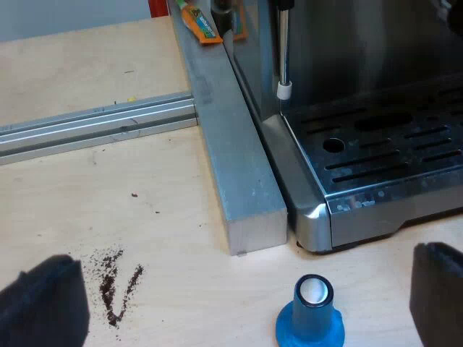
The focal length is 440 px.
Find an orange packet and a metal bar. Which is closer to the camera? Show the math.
Orange packet: pixel (200, 22), depth ~ 54.7 cm
Metal bar: pixel (231, 159), depth ~ 39.8 cm
Compare the depths: 39.8 < 54.7
Closer: metal bar
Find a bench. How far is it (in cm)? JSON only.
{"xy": [108, 210], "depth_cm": 43.4}
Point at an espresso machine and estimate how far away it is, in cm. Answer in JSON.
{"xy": [312, 167], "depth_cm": 37.4}
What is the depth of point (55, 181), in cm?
46.8
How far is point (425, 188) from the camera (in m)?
0.355
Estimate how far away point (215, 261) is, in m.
0.385
